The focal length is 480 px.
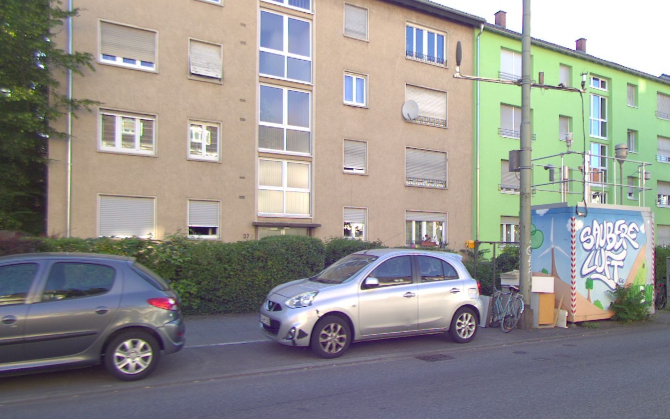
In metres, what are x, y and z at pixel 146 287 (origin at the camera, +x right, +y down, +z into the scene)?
(-2.26, 0.91, 6.01)

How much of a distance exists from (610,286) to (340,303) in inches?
262

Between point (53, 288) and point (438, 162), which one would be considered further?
point (438, 162)

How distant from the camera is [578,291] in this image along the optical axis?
9.43 m

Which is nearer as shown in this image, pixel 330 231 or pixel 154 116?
pixel 154 116

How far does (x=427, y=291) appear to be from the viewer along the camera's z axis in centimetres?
753

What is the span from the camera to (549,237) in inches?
389

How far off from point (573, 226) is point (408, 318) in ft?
14.9

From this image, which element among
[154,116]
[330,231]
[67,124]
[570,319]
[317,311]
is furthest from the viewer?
[330,231]

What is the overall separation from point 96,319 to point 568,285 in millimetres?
8347

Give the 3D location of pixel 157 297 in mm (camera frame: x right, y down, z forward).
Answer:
(-2126, 1033, 5999)

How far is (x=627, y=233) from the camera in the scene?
33.5 ft

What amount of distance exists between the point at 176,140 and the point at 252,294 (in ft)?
28.6

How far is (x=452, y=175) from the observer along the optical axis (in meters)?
22.5

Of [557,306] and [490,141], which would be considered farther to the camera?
[490,141]

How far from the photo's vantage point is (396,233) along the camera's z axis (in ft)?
68.9

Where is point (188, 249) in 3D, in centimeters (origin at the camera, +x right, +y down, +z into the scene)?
(-303, 80, 1039)

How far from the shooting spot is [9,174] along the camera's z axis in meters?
15.1

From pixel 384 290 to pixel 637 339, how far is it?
14.4 ft

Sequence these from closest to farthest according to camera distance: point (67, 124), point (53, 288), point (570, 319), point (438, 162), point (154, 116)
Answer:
point (53, 288)
point (570, 319)
point (67, 124)
point (154, 116)
point (438, 162)

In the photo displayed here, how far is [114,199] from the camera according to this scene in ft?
55.0

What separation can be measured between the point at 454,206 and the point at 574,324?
1368cm

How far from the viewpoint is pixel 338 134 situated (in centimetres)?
2019
